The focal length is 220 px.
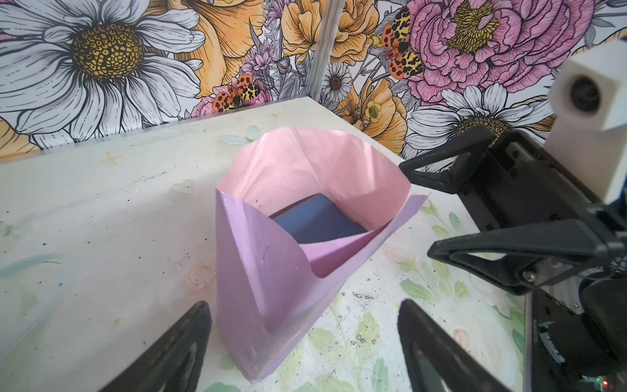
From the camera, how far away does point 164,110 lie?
49.5 centimetres

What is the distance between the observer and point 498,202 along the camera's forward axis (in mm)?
187

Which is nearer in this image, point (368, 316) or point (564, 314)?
point (368, 316)

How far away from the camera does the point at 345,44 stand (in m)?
0.695

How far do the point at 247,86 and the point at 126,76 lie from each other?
0.278 m

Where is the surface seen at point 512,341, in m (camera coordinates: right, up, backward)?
(0.310, -0.213, -0.329)

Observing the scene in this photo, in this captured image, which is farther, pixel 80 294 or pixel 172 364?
pixel 80 294

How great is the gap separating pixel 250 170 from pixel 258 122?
0.439 meters

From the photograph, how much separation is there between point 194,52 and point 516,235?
22.85 inches

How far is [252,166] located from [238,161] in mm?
19

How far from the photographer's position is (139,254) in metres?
0.287

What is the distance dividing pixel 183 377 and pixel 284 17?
27.66 inches

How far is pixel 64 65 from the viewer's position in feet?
1.133

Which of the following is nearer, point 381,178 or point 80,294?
point 381,178

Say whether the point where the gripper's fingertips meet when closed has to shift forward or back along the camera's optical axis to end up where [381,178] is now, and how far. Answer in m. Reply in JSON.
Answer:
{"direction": "forward", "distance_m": 0.103}

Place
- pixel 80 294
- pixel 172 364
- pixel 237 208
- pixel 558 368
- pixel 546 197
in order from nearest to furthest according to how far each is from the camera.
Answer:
pixel 172 364, pixel 237 208, pixel 546 197, pixel 80 294, pixel 558 368

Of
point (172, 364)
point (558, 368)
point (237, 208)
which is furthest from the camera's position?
point (558, 368)

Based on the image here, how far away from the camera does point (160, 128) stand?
0.472 meters

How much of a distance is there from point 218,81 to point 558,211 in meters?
0.615

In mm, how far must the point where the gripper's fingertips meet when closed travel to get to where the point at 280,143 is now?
133

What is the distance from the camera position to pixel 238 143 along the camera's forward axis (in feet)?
1.637

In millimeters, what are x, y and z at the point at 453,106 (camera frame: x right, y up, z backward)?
(384, 198, -571)

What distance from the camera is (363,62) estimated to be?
26.83 inches

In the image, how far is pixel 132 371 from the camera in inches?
2.39

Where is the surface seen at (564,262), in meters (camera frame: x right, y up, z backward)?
(0.150, -0.040, -0.127)

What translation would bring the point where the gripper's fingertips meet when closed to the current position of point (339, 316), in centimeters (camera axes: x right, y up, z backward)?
(4.6, -10.8, -20.0)

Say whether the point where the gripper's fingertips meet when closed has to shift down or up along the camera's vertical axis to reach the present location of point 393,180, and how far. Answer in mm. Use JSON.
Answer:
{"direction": "up", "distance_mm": 58}
